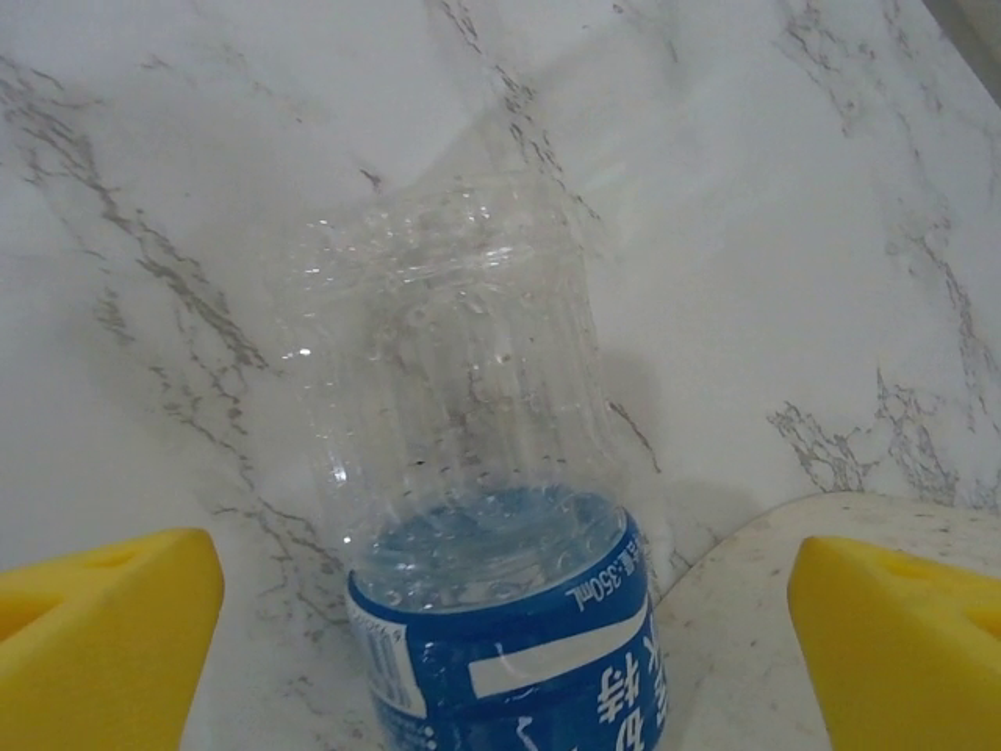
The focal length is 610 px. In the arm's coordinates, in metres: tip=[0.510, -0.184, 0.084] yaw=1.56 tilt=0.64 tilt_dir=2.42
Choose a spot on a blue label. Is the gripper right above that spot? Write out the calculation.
Blue label: at (557, 668)
Going straight down, the gripper lands at: (446, 520)
Gap right in the picture ≈ 0.013 m
Gap up in the picture ≈ -0.022 m
Picture right, in the arm's axes = (cos(yaw), sin(yaw)) = (cos(1.56), sin(1.56)) = (0.011, 1.000)
Picture up, in the arm's axes = (-sin(yaw), cos(yaw)) = (-1.000, 0.011)
Move = gap right · picture right + gap up · picture up = 0.013 · (0.011, 1.000) + (-0.022) · (-1.000, 0.011) = (0.022, 0.013) m
New position = tip + move = (0.510, -0.184) + (0.022, 0.013) = (0.532, -0.171) m
Distance to move = √(0.022² + 0.013²) = 0.026 m
Lined up (within 0.02 m)? 0.026 ≥ 0.02, so no
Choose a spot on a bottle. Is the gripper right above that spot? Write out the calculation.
Bottle: at (435, 312)
Going straight down, the gripper lands at: (446, 520)
Gap right in the picture ≈ 0.013 m
Gap up in the picture ≈ 0.042 m
Picture right, in the arm's axes = (cos(yaw), sin(yaw)) = (cos(1.56), sin(1.56)) = (0.011, 1.000)
Picture up, in the arm's axes = (-sin(yaw), cos(yaw)) = (-1.000, 0.011)
Move = gap right · picture right + gap up · picture up = 0.013 · (0.011, 1.000) + 0.042 · (-1.000, 0.011) = (-0.042, 0.013) m
New position = tip + move = (0.510, -0.184) + (-0.042, 0.013) = (0.468, -0.171) m
Distance to move = √((-0.042)² + 0.013²) = 0.044 m
Lined up (within 0.02 m)? 0.044 ≥ 0.02, so no
